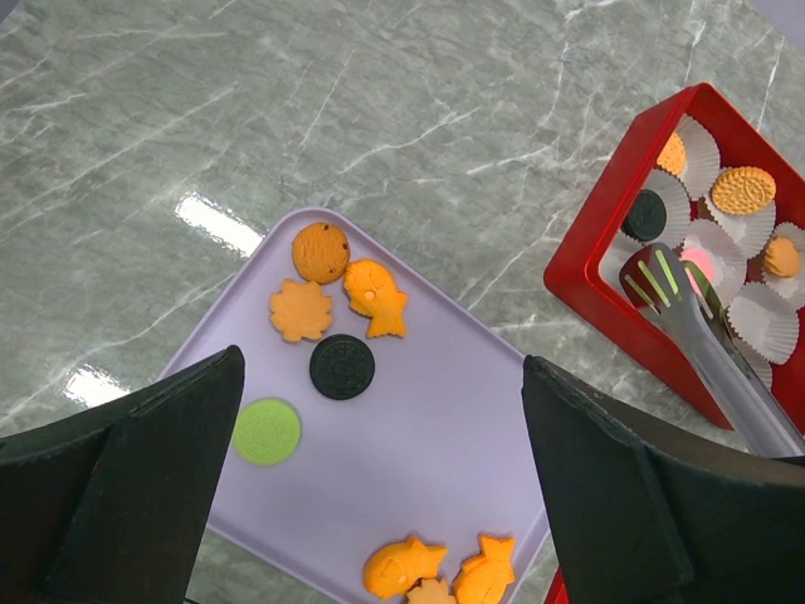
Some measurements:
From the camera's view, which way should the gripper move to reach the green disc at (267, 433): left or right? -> left
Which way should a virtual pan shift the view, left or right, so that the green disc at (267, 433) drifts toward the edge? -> right
